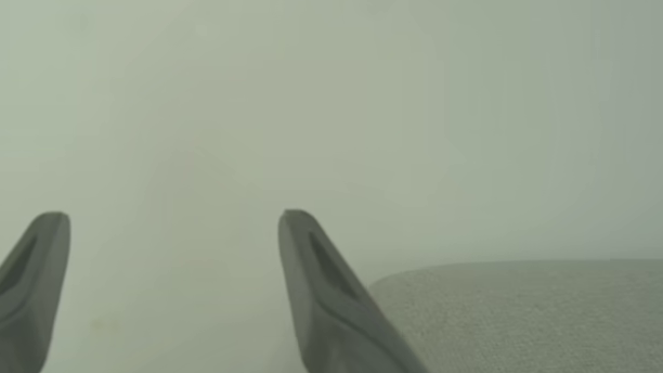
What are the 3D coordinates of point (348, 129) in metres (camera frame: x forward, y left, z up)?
(0.500, -0.013, 0.051)

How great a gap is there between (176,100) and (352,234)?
214mm

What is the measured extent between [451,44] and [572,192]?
180 millimetres

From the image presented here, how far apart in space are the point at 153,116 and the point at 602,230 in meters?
0.431

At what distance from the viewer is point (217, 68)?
1.531 feet

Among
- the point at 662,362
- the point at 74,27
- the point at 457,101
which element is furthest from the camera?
the point at 457,101

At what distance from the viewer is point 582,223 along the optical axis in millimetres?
558

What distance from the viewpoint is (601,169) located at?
0.539m

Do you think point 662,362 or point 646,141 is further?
point 646,141

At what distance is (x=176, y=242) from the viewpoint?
523mm

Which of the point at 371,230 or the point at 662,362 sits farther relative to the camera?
the point at 371,230

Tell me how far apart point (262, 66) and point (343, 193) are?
0.142 metres

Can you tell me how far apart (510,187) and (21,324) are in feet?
1.661

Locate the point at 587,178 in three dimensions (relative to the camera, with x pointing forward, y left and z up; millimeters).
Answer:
(541, -222, 6)

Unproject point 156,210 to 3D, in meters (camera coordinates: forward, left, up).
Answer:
(0.508, 0.172, -0.023)

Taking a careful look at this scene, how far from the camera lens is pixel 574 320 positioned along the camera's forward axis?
1.325 feet

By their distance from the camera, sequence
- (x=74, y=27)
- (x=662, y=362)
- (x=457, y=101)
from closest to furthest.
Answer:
(x=662, y=362) < (x=74, y=27) < (x=457, y=101)

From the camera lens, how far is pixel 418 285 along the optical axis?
1.540ft

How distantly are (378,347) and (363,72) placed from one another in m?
0.421

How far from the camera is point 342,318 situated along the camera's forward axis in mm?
85

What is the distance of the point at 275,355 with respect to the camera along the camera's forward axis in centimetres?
58.8

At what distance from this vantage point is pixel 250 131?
0.490 meters

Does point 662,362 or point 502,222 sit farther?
point 502,222
